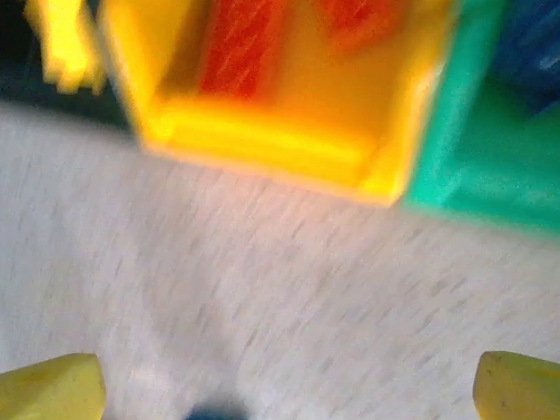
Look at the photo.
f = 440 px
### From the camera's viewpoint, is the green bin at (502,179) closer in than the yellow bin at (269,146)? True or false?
true

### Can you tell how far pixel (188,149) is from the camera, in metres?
0.198 m

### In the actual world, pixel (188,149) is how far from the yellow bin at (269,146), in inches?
1.6 in

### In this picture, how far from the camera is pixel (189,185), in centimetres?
23.5 cm

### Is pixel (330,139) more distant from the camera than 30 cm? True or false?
false

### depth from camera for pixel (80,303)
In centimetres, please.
24.9 cm

